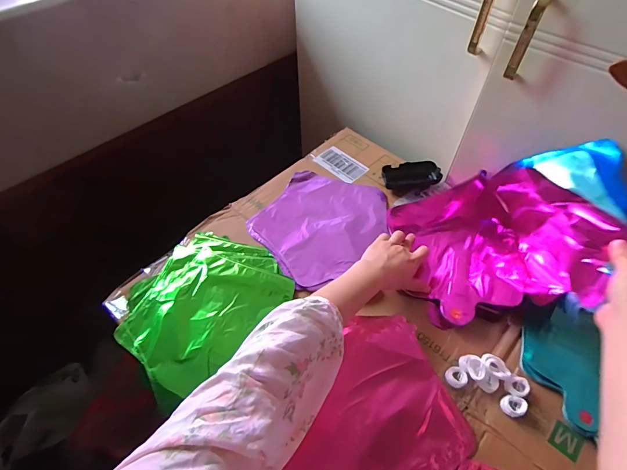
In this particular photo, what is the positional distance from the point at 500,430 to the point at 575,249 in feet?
0.80

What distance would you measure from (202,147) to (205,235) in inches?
23.33

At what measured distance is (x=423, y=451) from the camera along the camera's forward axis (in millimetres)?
432

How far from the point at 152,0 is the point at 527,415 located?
0.98m

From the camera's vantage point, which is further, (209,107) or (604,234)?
(209,107)

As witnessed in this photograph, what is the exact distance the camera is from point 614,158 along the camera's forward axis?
47.2cm

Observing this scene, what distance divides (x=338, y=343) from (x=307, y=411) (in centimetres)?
7.9

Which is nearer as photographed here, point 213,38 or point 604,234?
point 604,234

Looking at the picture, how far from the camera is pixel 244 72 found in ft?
3.32

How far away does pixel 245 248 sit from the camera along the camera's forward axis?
0.61 metres

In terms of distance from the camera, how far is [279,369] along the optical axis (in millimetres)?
346

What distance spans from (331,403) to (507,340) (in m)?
0.27

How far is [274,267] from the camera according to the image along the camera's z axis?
0.58m

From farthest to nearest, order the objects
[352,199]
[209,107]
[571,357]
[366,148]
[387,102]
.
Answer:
[209,107], [387,102], [366,148], [352,199], [571,357]

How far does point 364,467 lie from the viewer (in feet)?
1.39

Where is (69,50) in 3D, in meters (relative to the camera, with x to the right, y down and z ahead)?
(-0.460, -0.348, 0.682)

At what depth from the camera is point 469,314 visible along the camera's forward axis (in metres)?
0.52

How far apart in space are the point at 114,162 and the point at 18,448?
33.32 inches

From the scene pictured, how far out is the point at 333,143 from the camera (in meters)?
0.78

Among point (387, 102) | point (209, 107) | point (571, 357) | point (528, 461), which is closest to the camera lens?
point (528, 461)

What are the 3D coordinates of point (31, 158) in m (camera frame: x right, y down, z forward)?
(-0.597, -0.162, 0.765)

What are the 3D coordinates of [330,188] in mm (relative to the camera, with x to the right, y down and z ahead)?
(32, -89, 689)

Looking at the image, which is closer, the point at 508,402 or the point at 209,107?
the point at 508,402
